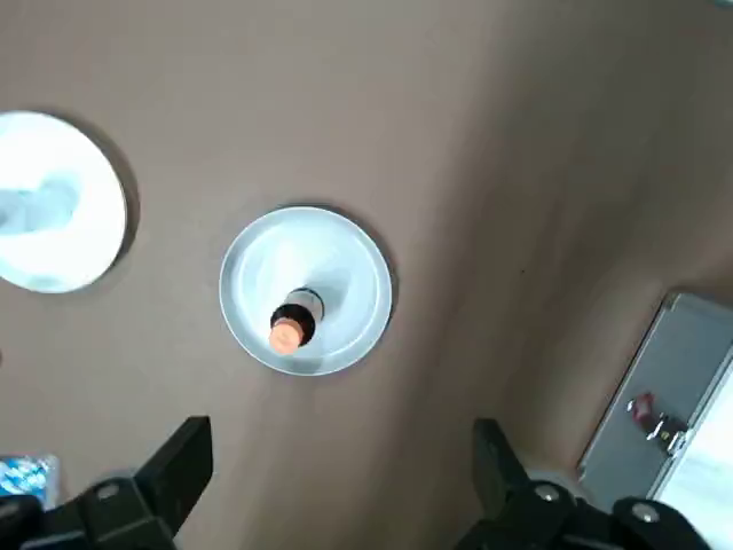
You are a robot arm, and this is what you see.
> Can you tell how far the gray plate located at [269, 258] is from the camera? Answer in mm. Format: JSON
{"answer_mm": 480}
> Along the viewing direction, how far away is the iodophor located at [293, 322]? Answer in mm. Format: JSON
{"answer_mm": 403}
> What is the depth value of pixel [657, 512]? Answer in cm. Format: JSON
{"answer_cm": 8.7}
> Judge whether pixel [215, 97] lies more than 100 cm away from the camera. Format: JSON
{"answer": false}
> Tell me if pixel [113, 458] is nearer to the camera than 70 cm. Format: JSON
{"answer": true}
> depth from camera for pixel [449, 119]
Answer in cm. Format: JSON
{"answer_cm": 44.8}
